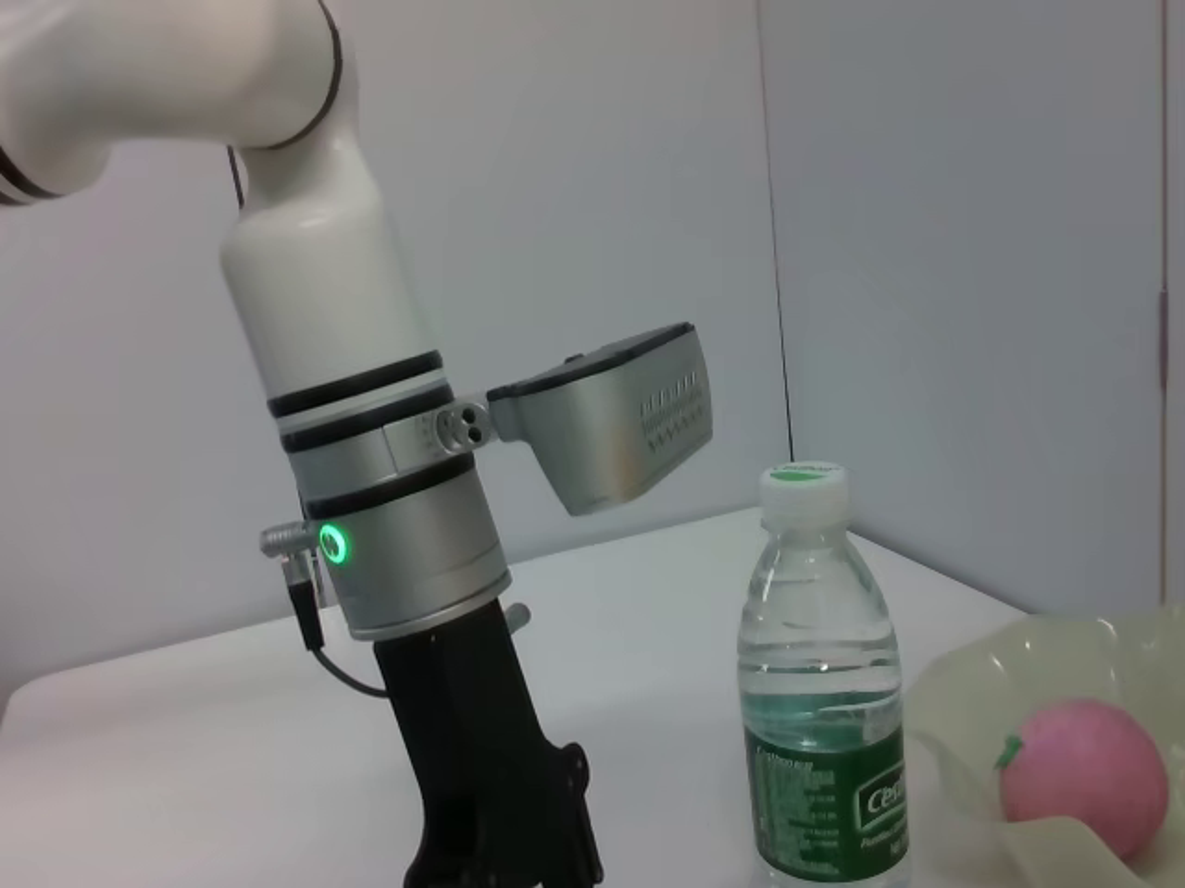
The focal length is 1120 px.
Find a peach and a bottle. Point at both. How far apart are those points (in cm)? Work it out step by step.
Peach: pixel (1084, 779), depth ≈ 43.3 cm
Bottle: pixel (824, 703), depth ≈ 40.1 cm
Difference across the image ≈ 11.1 cm
Depth difference = 43.3 − 40.1 = 3.2 cm
Distance = √(difference across the image² + depth difference²) = √(11.1² + 3.2²) = 11.6 cm
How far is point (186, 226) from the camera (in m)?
0.76
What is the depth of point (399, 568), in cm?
34.0
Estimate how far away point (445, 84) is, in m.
0.80
